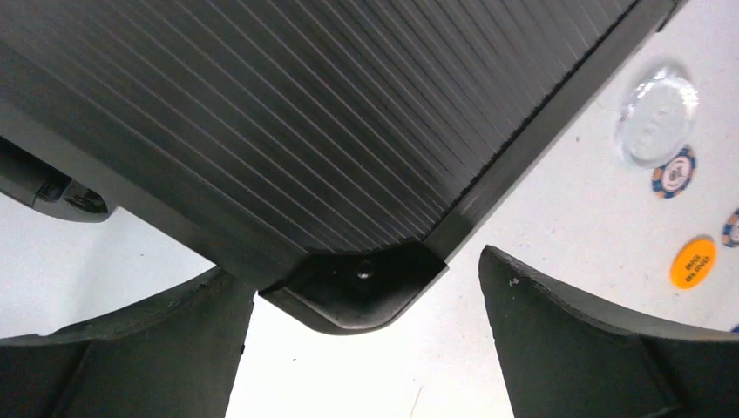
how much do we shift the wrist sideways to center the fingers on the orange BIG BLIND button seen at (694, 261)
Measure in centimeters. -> Just about 29.0 cm to the right.
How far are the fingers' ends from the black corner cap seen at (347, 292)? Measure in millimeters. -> The black corner cap seen at (347, 292) is 32 mm away.
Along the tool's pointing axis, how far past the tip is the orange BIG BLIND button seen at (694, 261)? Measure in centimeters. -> Around 9.6 cm forward.
